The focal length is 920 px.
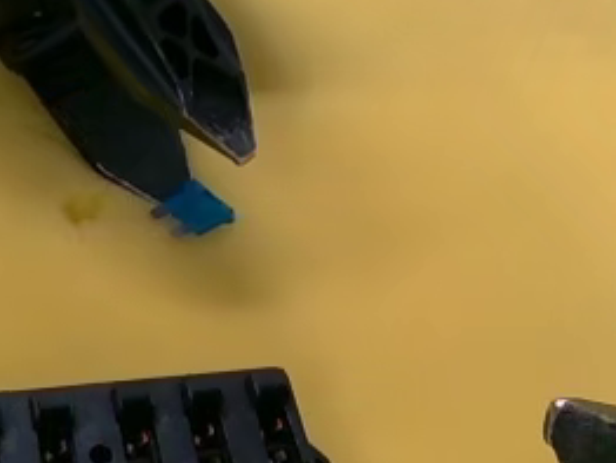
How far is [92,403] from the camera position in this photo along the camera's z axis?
185 millimetres

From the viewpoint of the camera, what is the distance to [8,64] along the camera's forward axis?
26.1 cm

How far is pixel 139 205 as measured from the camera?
0.261 meters

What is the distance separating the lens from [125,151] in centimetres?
26.0

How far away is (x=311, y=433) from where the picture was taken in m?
0.232

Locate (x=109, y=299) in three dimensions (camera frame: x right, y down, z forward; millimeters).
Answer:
(-52, 18, 238)

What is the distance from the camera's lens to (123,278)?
0.798 feet

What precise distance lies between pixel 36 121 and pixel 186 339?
84mm

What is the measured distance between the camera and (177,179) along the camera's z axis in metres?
0.259

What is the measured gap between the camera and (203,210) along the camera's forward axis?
0.258 meters

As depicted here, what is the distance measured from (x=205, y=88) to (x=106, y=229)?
5.3 cm

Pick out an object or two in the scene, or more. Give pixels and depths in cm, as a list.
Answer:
- teal flat plastic fuse (201, 210): 25.8 cm

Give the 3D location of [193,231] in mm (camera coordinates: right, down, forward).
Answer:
(-32, 0, 258)
